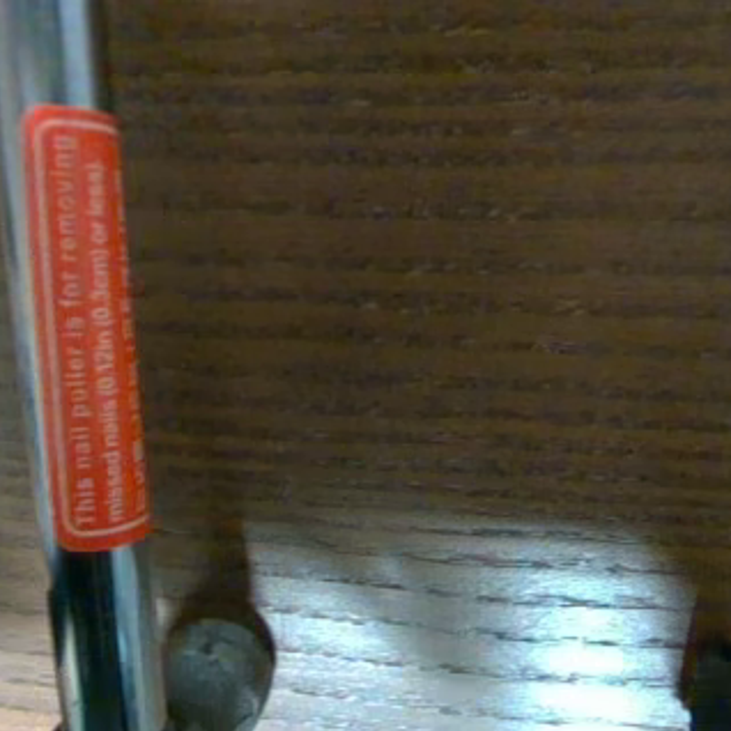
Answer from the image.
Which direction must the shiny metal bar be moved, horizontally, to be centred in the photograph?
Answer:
right
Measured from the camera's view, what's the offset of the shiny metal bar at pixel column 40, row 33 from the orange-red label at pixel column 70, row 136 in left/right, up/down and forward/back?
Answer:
left: 2 millimetres / up: 7 millimetres / back: 2 millimetres
